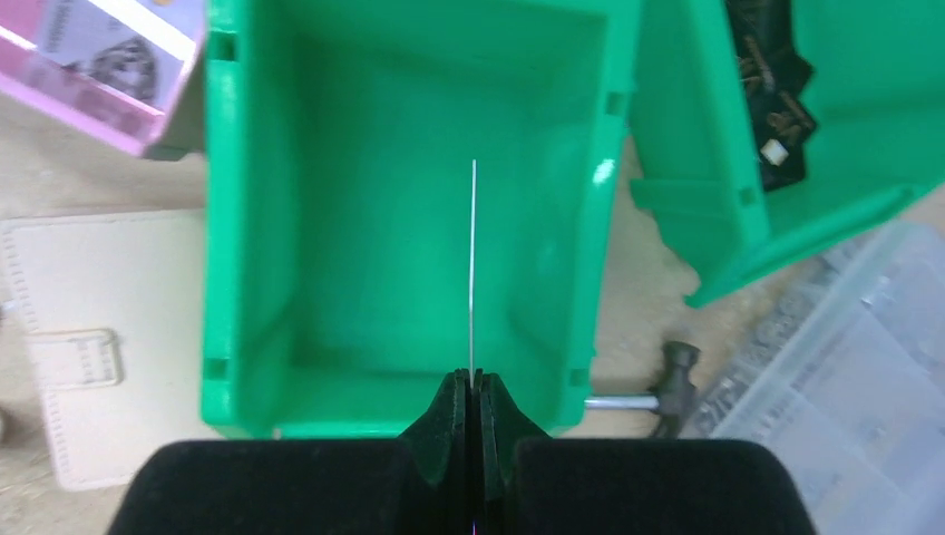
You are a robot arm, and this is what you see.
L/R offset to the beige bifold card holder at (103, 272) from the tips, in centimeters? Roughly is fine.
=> Roughly 13 centimeters to the left.
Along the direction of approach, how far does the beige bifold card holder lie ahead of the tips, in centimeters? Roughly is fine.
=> Looks like 4 centimeters.
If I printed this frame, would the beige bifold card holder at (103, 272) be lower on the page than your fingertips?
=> No.
